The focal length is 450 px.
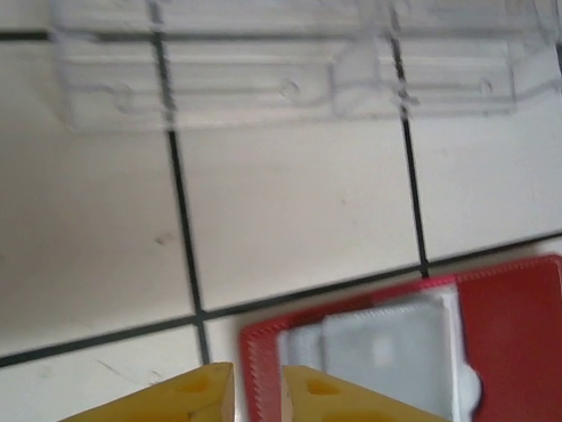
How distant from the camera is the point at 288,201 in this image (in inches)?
6.81

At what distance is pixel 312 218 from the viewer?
6.96 inches

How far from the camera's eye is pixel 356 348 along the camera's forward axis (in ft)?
0.55

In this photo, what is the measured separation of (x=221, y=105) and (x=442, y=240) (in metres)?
0.11

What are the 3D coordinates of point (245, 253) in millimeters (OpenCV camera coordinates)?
(-13, 16, 165)

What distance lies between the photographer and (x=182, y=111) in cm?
15.7

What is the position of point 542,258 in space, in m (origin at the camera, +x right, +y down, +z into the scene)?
(0.119, 0.022, 0.212)

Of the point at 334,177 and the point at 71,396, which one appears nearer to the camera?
the point at 71,396

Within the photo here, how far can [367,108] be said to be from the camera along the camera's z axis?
0.617 ft

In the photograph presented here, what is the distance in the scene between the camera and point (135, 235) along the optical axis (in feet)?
0.49

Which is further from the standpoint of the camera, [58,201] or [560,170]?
[560,170]

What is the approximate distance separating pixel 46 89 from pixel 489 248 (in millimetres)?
194

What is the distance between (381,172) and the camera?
190mm

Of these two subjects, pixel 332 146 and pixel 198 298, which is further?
pixel 332 146

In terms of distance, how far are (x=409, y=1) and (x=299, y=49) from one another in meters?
0.06

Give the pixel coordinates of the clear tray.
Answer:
(288,48)

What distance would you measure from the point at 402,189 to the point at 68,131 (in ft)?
0.43

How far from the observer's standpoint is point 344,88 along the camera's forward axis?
184 mm
